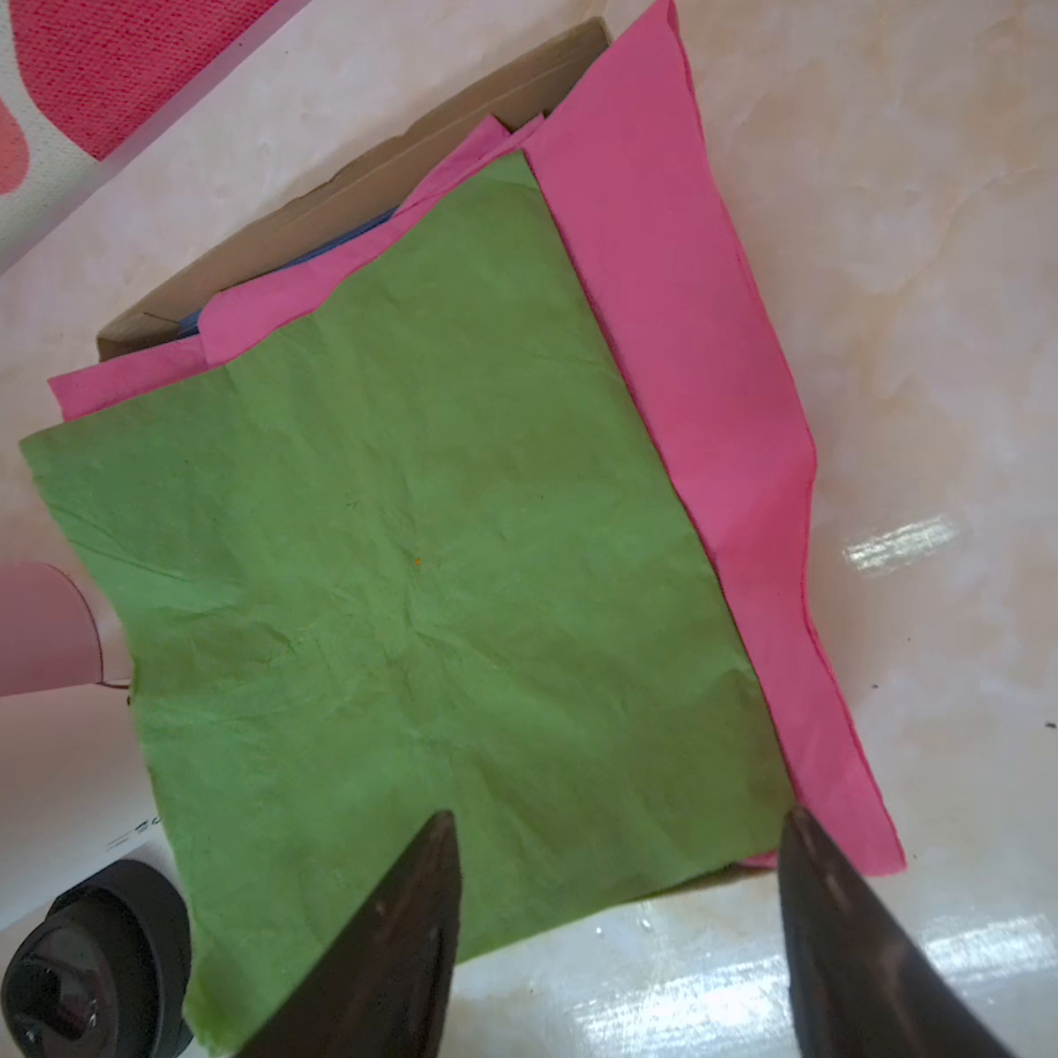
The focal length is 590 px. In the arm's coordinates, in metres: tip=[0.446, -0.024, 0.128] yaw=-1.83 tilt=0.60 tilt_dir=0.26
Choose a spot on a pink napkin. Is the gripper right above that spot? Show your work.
Pink napkin: pixel (676, 320)
Spot straight below the gripper: (691, 716)
Offset right in the image ≈ -0.001 m
Offset up in the image ≈ 0.098 m
Image right, in the arm's axes = (cos(yaw), sin(yaw)) = (cos(-1.83), sin(-1.83)) = (-0.256, -0.967)
Image up, in the arm's axes = (-sin(yaw), cos(yaw)) = (0.967, -0.256)
Move = offset right * image right + offset up * image up = -0.001 * (-0.256, -0.967) + 0.098 * (0.967, -0.256) = (0.095, -0.024) m
New position = tip + move = (0.446, -0.024) + (0.095, -0.024) = (0.541, -0.048) m
Length of the move = sqrt(0.095^2 + (-0.024)^2) = 0.098 m
Lined up (within 0.02 m)? 0.098 >= 0.02, so no
